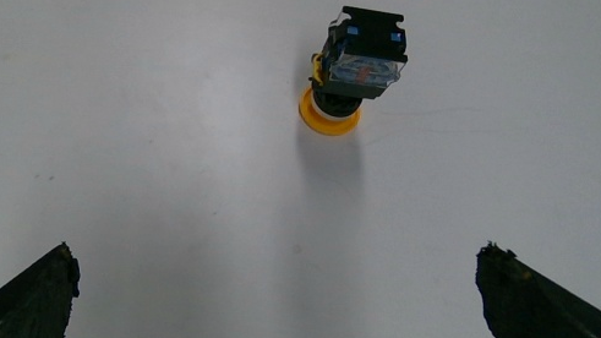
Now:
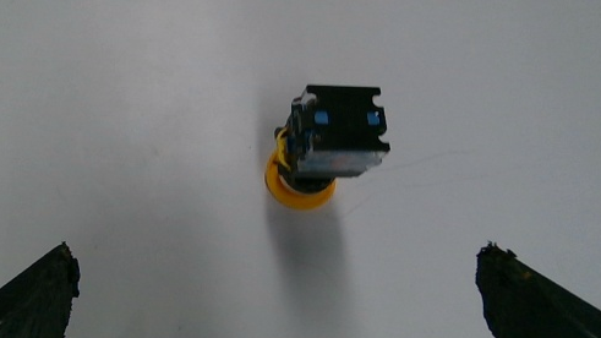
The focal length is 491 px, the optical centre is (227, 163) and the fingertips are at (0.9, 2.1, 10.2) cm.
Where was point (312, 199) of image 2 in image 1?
[339, 125]
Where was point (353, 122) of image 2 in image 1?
[379, 37]
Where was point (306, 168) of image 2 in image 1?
[336, 77]
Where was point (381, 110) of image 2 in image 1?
[402, 32]
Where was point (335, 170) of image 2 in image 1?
[361, 84]
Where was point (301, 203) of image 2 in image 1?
[329, 129]
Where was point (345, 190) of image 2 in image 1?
[368, 125]
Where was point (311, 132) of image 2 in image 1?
[343, 43]
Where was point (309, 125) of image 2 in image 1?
[341, 36]
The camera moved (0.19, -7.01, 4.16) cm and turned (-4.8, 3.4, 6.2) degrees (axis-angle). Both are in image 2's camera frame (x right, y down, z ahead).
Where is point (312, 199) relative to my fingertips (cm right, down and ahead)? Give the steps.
Same point in image 1: (339, 125)
Lens distortion: small
With the camera's turn undone = (339, 125) rotated by (4.8, -3.4, -6.2) degrees = (303, 74)
Parallax in y = 74 − 199 = -125 px
Pixels from centre = 74 − 163 = -89 px
Depth = (focal length × move down − pixels from centre × move ahead) / parallax = (491 × (-7.01) − (-89) × 4.16) / (-125) = (-3441.91 − (-370.24)) / (-125) = -3071.67 / (-125) = 24.6 cm
Right of the camera = (x − centre x) × depth / focal length = (312 − 227) × 24.6 / 491 = 4.3 cm
Down from the camera = (y − centre y) × depth / focal length = (199 − 163) × 24.6 / 491 = 1.8 cm
Offset = (right, down, depth) − fingertips = (4.3, 1.8, 24.6) − (0.9, 2.1, 10.2) = (3.4, -0.3, 14.4) cm
Would closing now pinch that exact spot? no
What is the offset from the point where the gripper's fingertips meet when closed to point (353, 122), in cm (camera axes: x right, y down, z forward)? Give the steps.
Same point in image 1: (379, 37)
Lens distortion: small
With the camera's turn undone = (379, 37) rotated by (4.8, -3.4, -6.2) degrees = (334, -20)
Parallax in y = -20 − 122 = -142 px
Pixels from centre = -20 − 163 = -183 px
Depth = (focal length × move down − pixels from centre × move ahead) / parallax = (491 × (-7.01) − (-183) × 4.16) / (-142) = (-3441.91 − (-761.28)) / (-142) = -2680.63 / (-142) = 18.9 cm
Right of the camera = (x − centre x) × depth / focal length = (353 − 227) × 18.9 / 491 = 4.9 cm
Down from the camera = (y − centre y) × depth / focal length = (122 − 163) × 18.9 / 491 = -1.6 cm
Offset = (right, down, depth) − fingertips = (4.9, -1.6, 18.9) − (0.9, 2.1, 10.2) = (4.0, -3.7, 8.7) cm
Would closing now pinch that exact spot? no
